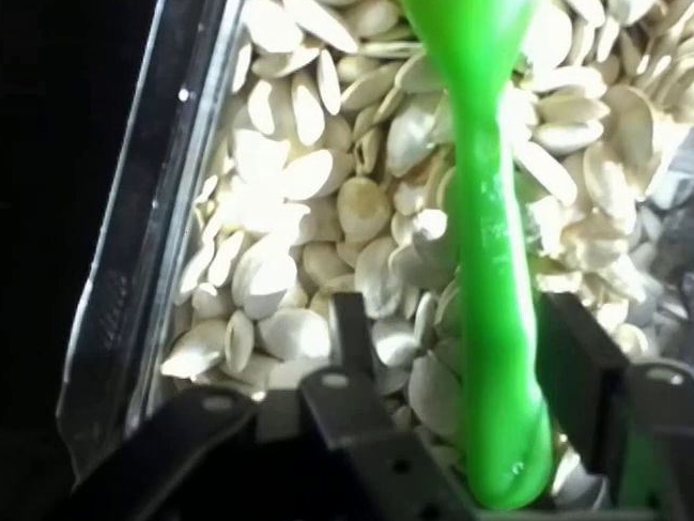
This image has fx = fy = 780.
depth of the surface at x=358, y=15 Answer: 160 millimeters.
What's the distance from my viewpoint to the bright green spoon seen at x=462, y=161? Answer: 170 millimeters.
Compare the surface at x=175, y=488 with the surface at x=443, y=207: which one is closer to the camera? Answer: The surface at x=175, y=488.
